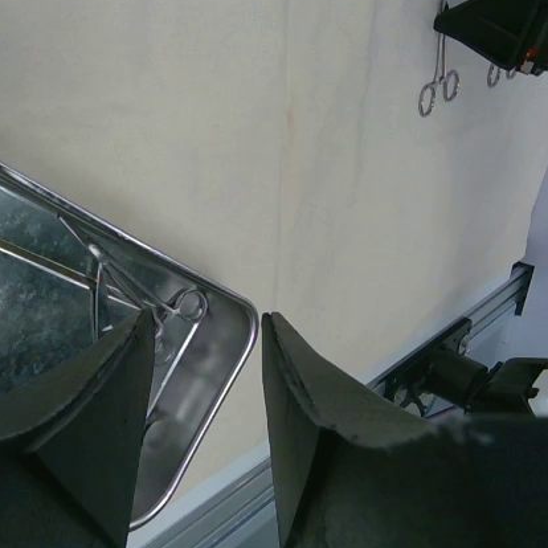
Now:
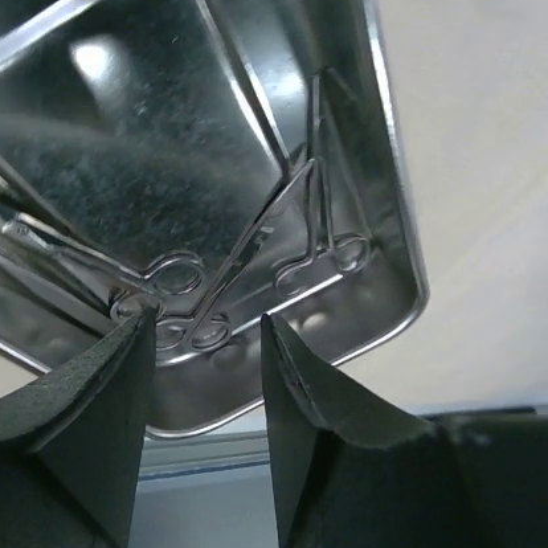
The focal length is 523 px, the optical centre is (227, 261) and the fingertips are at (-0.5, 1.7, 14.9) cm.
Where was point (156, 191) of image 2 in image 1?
[2, 353]
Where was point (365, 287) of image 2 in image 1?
[219, 322]
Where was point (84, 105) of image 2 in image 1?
out of view
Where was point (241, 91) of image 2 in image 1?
[14, 257]
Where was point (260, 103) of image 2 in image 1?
[35, 255]
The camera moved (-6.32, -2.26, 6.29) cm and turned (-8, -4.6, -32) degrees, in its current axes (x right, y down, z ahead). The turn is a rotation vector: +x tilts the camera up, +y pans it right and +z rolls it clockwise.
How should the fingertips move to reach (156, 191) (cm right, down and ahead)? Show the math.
In image 1: (2, 353)
Lens distortion: small
Corrected for the turn = (2, 353) rotated by (8, 4.6, 32) degrees = (54, 164)
Shift in x = 54 - 156 = -102 px
Pixels from centre = 54 - 227 = -173 px
Depth = (focal length × move right - pixels from centre × move ahead) / shift = (523 × (-6.32) - (-173) × 6.29) / (-102) = (-3305.36 - (-1088.17)) / (-102) = -2217.19 / (-102) = 21.7 cm
Right of the camera = (x - centre x) × depth / focal length = (156 - 227) × 21.7 / 523 = -2.9 cm
Down from the camera = (y - centre y) × depth / focal length = (191 - 261) × 21.7 / 523 = -2.9 cm
Offset = (right, down, depth) - fingertips = (-2.9, -2.9, 21.7) - (-0.5, 1.7, 14.9) = (-2.4, -4.6, 6.8) cm
Would the fingertips close on that exact spot? no
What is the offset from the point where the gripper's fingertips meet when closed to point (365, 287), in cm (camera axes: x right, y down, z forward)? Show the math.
In image 1: (219, 322)
Lens distortion: small
Corrected for the turn = (219, 322) rotated by (8, 4.6, 32) degrees = (248, 250)
Shift in x = 248 - 365 = -117 px
Pixels from centre = 248 - 227 = 21 px
Depth = (focal length × move right - pixels from centre × move ahead) / shift = (523 × (-6.32) - 21 × 6.29) / (-117) = (-3305.36 - 132.09) / (-117) = -3437.45 / (-117) = 29.4 cm
Right of the camera = (x - centre x) × depth / focal length = (365 - 227) × 29.4 / 523 = 7.8 cm
Down from the camera = (y - centre y) × depth / focal length = (287 - 261) × 29.4 / 523 = 1.5 cm
Offset = (right, down, depth) - fingertips = (7.8, 1.5, 29.4) - (-0.5, 1.7, 14.9) = (8.3, -0.2, 14.5) cm
Would the fingertips close on that exact spot? no
